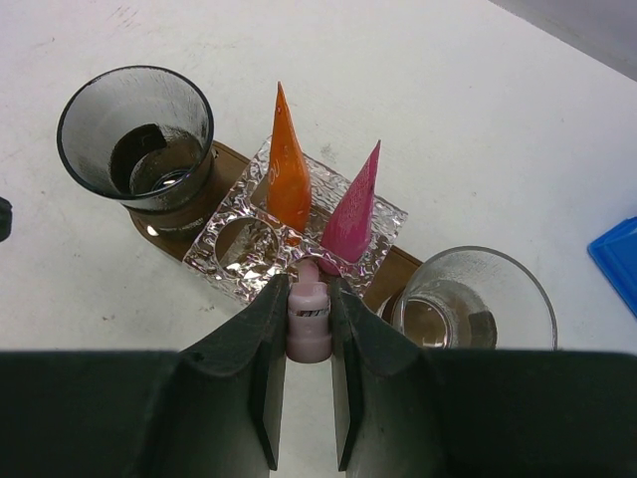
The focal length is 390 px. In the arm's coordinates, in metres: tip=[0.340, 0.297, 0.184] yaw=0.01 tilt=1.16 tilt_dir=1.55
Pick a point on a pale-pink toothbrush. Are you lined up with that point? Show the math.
Pale-pink toothbrush: at (310, 321)
Going straight down, the gripper lands at: (308, 286)
Error right in the picture ≈ -0.001 m
Error up in the picture ≈ -0.015 m
Picture right, in the arm's axes = (cos(yaw), sin(yaw)) = (cos(0.01), sin(0.01)) = (1.000, 0.010)
Picture up, in the arm's axes = (-sin(yaw), cos(yaw)) = (-0.010, 1.000)
Move = error right × picture right + error up × picture up = -0.001 × (1.000, 0.010) + (-0.015) × (-0.010, 1.000) = (-0.001, -0.015) m
Goal = tip + move = (0.340, 0.297) + (-0.001, -0.015) = (0.339, 0.282) m
Distance to move = √((-0.001)² + (-0.015)²) = 0.015 m
Lined up (within 0.02 m)? 0.015 < 0.02, so yes
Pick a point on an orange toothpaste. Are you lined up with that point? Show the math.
Orange toothpaste: at (288, 174)
Going straight down, the gripper lands at: (308, 286)
Error right in the picture ≈ -0.009 m
Error up in the picture ≈ 0.064 m
Picture right, in the arm's axes = (cos(yaw), sin(yaw)) = (cos(0.01), sin(0.01)) = (1.000, 0.010)
Picture up, in the arm's axes = (-sin(yaw), cos(yaw)) = (-0.010, 1.000)
Move = error right × picture right + error up × picture up = -0.009 × (1.000, 0.010) + 0.064 × (-0.010, 1.000) = (-0.010, 0.064) m
Goal = tip + move = (0.340, 0.297) + (-0.010, 0.064) = (0.330, 0.361) m
Distance to move = √((-0.010)² + 0.064²) = 0.065 m
Lined up (within 0.02 m)? 0.065 ≥ 0.02, so no
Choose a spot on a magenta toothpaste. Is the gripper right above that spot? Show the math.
Magenta toothpaste: at (353, 209)
Going straight down, the gripper lands at: (308, 286)
Error right in the picture ≈ 0.021 m
Error up in the picture ≈ 0.041 m
Picture right, in the arm's axes = (cos(yaw), sin(yaw)) = (cos(0.01), sin(0.01)) = (1.000, 0.010)
Picture up, in the arm's axes = (-sin(yaw), cos(yaw)) = (-0.010, 1.000)
Move = error right × picture right + error up × picture up = 0.021 × (1.000, 0.010) + 0.041 × (-0.010, 1.000) = (0.021, 0.041) m
Goal = tip + move = (0.340, 0.297) + (0.021, 0.041) = (0.361, 0.338) m
Distance to move = √(0.021² + 0.041²) = 0.046 m
Lined up (within 0.02 m)? 0.046 ≥ 0.02, so no
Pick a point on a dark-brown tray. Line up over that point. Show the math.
Dark-brown tray: at (398, 267)
Going straight down, the gripper lands at: (308, 286)
Error right in the picture ≈ 0.078 m
Error up in the picture ≈ 0.042 m
Picture right, in the arm's axes = (cos(yaw), sin(yaw)) = (cos(0.01), sin(0.01)) = (1.000, 0.010)
Picture up, in the arm's axes = (-sin(yaw), cos(yaw)) = (-0.010, 1.000)
Move = error right × picture right + error up × picture up = 0.078 × (1.000, 0.010) + 0.042 × (-0.010, 1.000) = (0.078, 0.043) m
Goal = tip + move = (0.340, 0.297) + (0.078, 0.043) = (0.418, 0.340) m
Distance to move = √(0.078² + 0.043²) = 0.089 m
Lined up already (within 0.02 m)? 0.089 ≥ 0.02, so no
